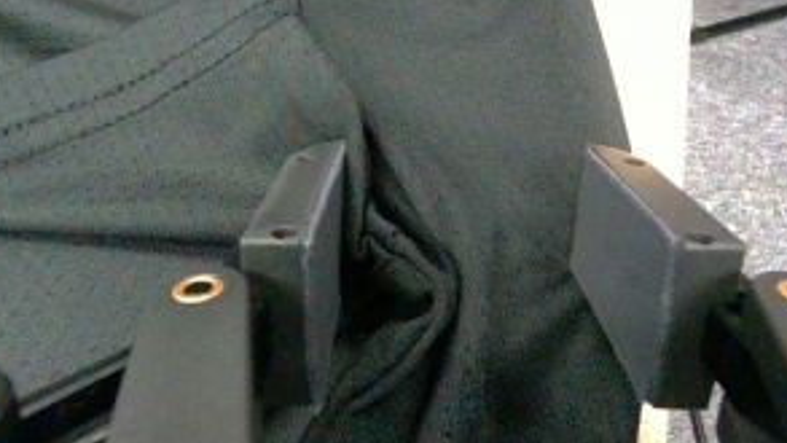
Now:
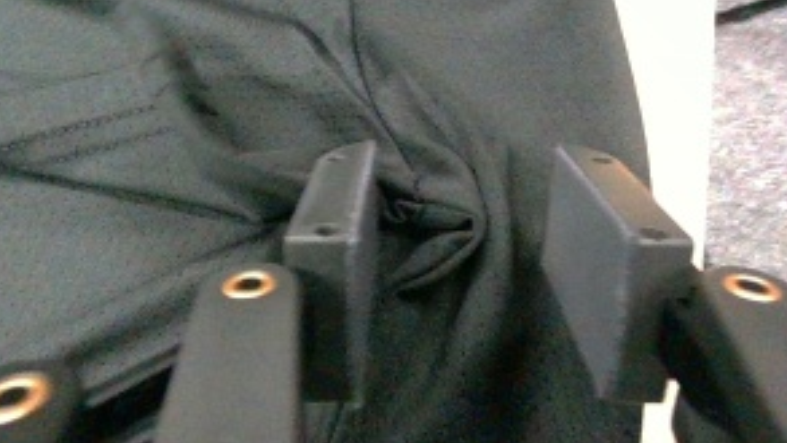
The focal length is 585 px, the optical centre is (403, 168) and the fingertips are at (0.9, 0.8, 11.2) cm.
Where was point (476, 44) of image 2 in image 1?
[451, 80]
